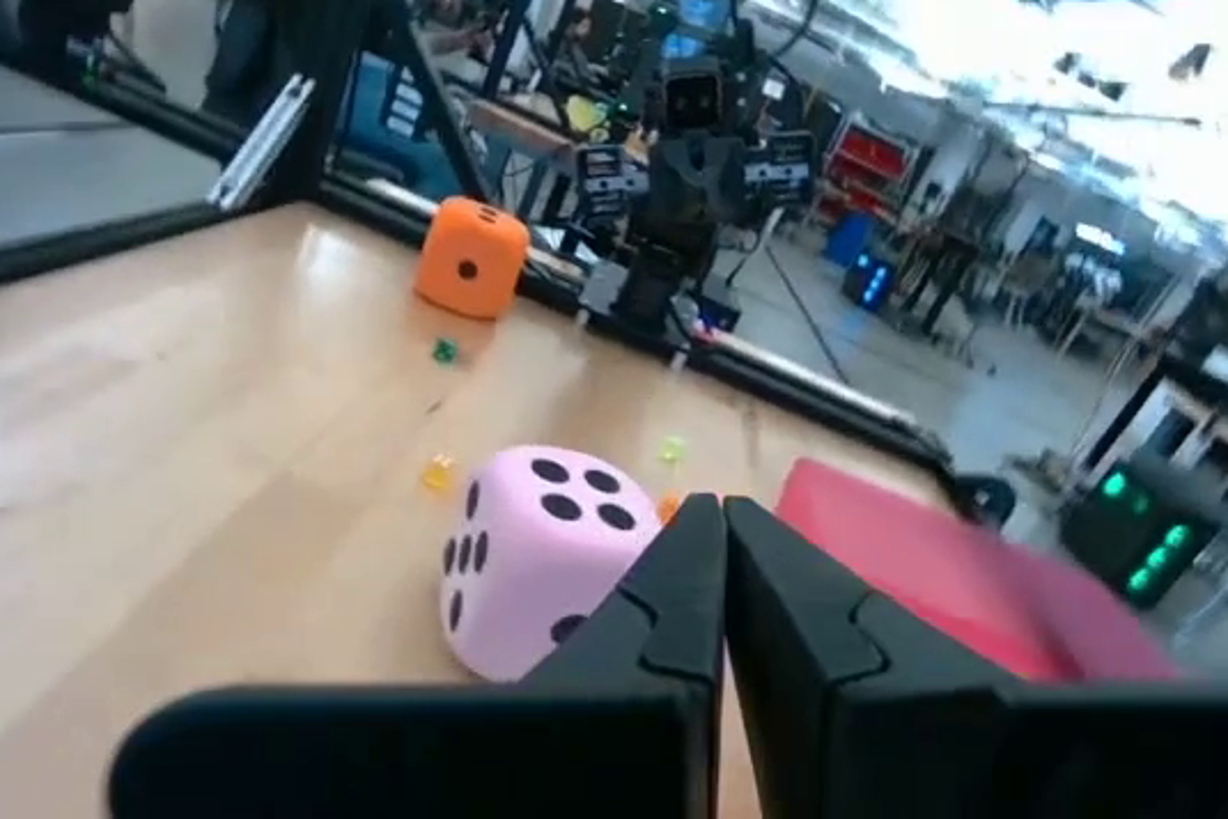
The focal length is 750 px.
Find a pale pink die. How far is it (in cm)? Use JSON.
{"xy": [561, 524], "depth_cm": 29.2}
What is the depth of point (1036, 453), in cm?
426.7
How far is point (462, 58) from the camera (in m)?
2.03
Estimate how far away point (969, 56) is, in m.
4.56
